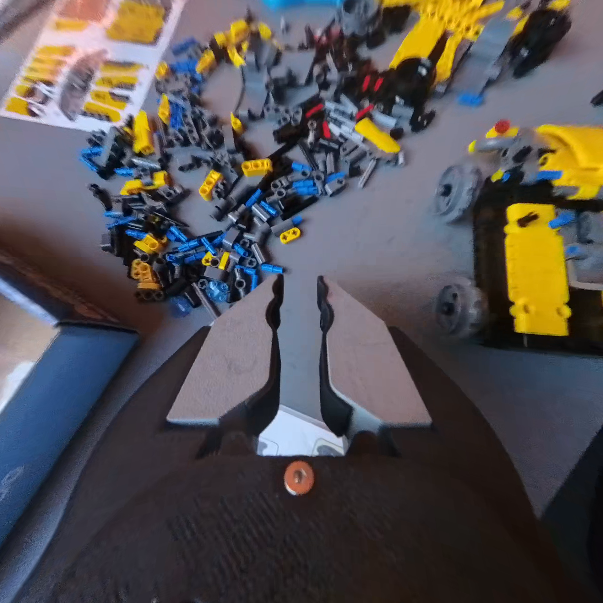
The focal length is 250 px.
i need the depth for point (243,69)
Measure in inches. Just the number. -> 8.2
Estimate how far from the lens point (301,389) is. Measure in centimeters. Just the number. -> 16.8
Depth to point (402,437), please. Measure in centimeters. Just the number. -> 6.0
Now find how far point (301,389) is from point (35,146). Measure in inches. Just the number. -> 12.0
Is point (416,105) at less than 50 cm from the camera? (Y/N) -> Y
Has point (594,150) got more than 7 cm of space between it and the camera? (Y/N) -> Y
